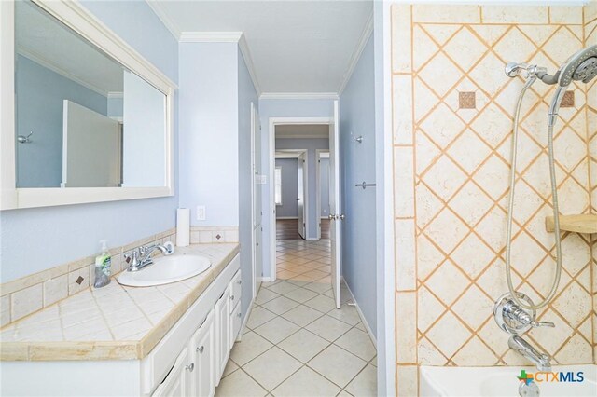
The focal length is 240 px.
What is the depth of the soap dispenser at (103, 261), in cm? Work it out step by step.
Edge pixels: (103, 240), (102, 287)
Actual size ≈ 20.9 cm
Size in the image = √((103 − 102)² + (287 − 240)²) = 47 px
Distance = focal length × actual size ÷ size in the image = 240 × 20.9 ÷ 47 = 106.7 cm
